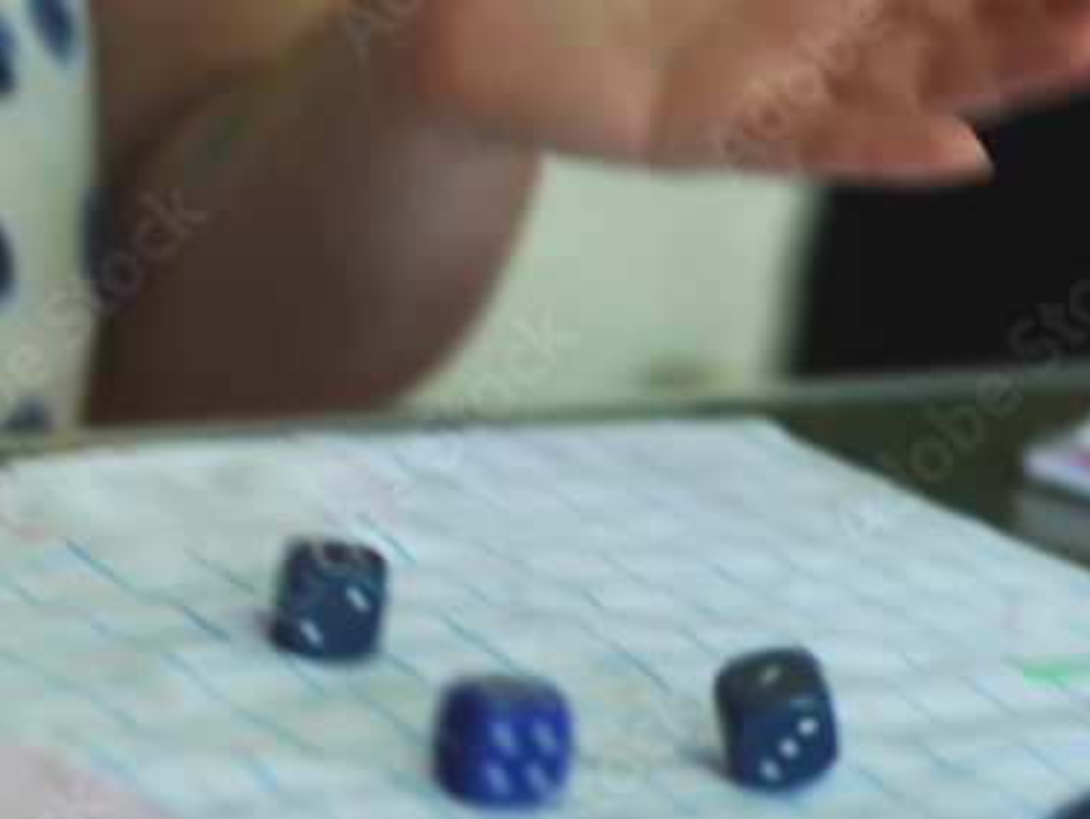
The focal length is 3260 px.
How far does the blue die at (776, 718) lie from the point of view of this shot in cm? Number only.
42.4
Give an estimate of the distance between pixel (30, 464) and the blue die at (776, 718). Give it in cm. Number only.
12.8
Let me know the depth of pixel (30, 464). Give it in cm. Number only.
48.9
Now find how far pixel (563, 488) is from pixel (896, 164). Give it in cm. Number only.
7.8
